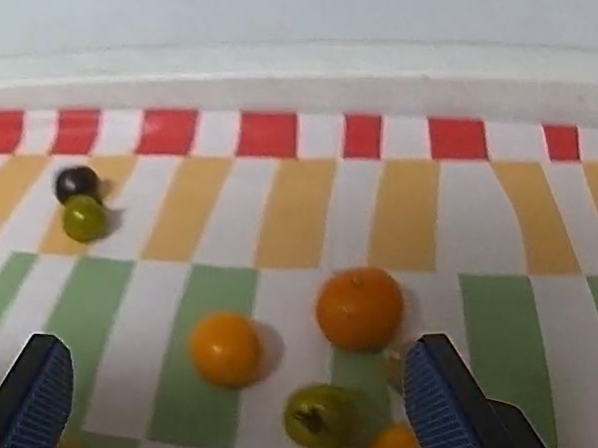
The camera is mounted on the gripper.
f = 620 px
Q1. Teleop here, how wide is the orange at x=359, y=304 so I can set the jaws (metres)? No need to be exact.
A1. 0.04 m

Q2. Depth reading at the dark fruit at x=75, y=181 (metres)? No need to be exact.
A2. 0.39 m

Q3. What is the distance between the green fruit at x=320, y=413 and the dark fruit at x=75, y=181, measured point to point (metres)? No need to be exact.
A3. 0.23 m

